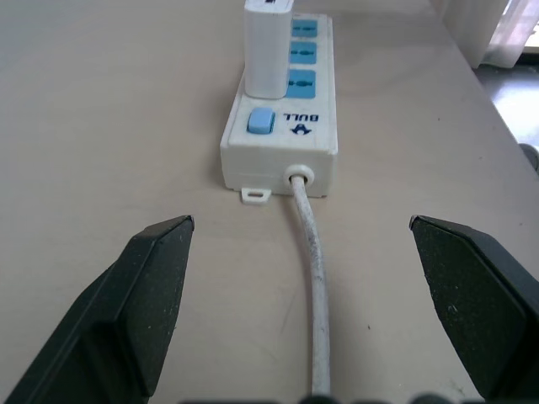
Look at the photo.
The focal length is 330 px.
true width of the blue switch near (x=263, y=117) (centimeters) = 1.2
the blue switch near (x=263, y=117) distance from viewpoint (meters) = 0.163
